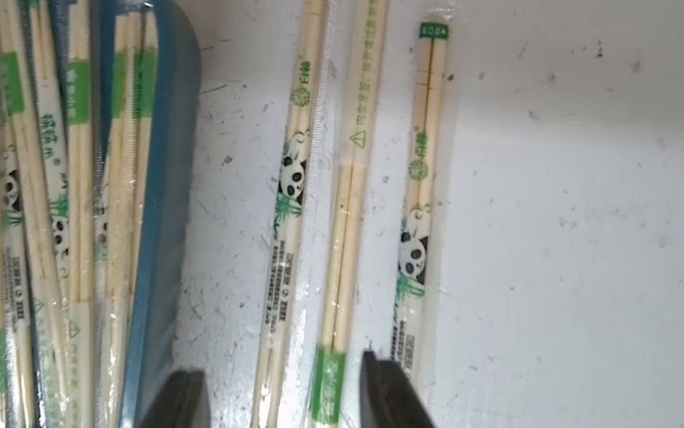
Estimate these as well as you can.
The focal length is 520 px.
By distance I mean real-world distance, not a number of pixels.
Question: Determine the distance from pixel 546,171 to pixel 225,405. Roughly is fine. Answer in a sentence.
Answer: I'd say 16 centimetres.

Question: How far into the scene is pixel 125,225, counting from the camera? Roughly is fine. Answer in a sentence.
Answer: The depth is 22 centimetres.

Question: For this image, determine the depth of pixel 225,405. Roughly is fine. Tell me briefly.
Answer: Looks like 24 centimetres.

Question: Please report the distance between the lens and pixel 263,388. Roughly is fine. Tell me briefly.
Answer: About 24 centimetres from the camera.

Question: Tell me if pixel 25,261 is nearer to the camera than 30 centimetres. Answer yes or no.
Answer: Yes.

Question: What's the distance from my viewpoint to pixel 471,179? Roughly is fine. Answer in a sentence.
Answer: It's about 23 centimetres away.

Question: Along the viewing direction, how far away is pixel 546,171? Roughly is fine. Tell me briefly.
Answer: Roughly 22 centimetres from the viewpoint.

